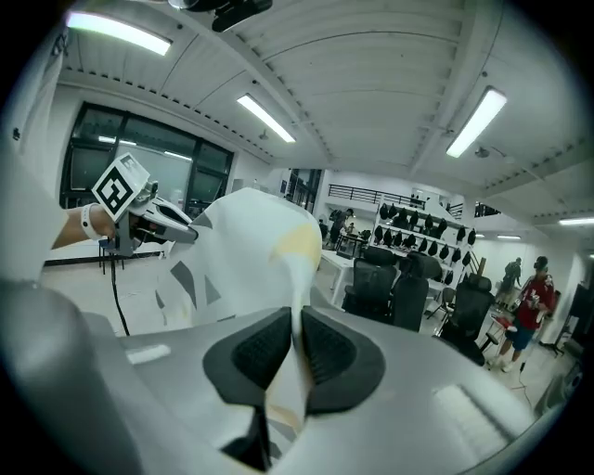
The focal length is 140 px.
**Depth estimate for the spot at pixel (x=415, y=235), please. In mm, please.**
About 2076 millimeters from the camera.

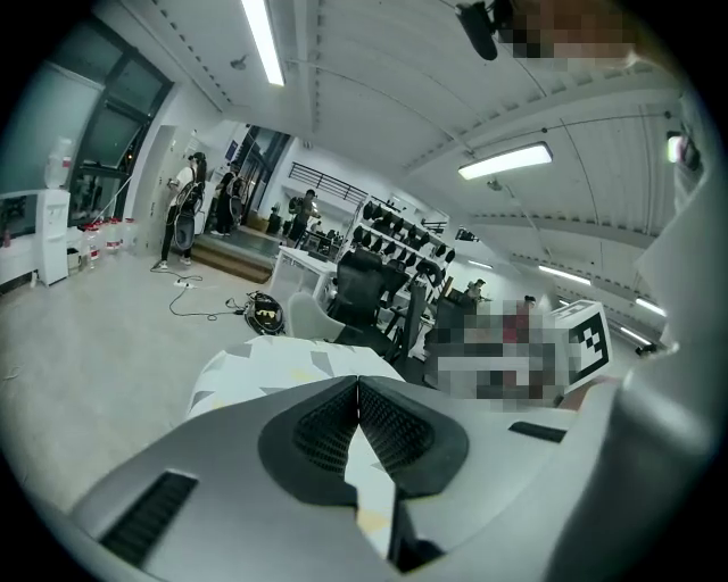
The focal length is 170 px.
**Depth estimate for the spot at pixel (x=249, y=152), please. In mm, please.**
About 3674 millimeters from the camera.

